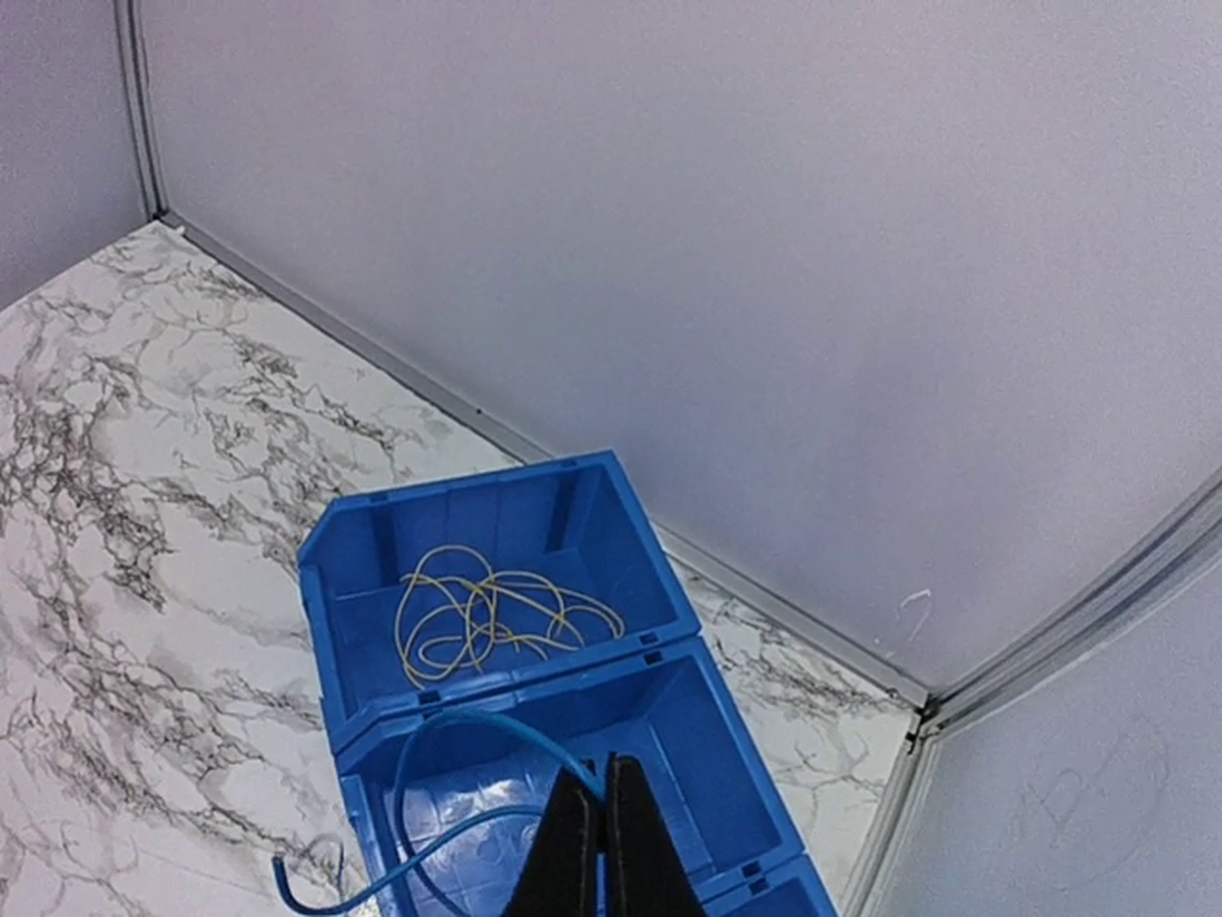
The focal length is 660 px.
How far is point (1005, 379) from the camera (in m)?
0.349
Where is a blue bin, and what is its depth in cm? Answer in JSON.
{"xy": [566, 520], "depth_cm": 51.1}
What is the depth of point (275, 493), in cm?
53.2
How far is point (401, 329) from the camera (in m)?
0.646
